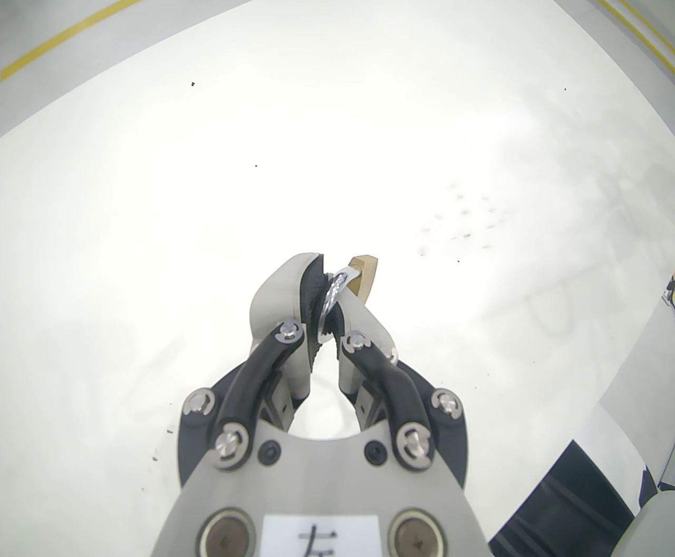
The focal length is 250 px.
The spot at pixel [234, 298] appears at a camera distance of 21.6 centimetres.
The spot at pixel [324, 154] has a depth from the camera of 24.8 centimetres.
The direct distance between the spot at pixel [324, 154] and the spot at pixel [540, 318] works out to 27.2 centimetres.
Of the spot at pixel [307, 28] and the spot at pixel [437, 326], the one with the larger depth is the spot at pixel [307, 28].
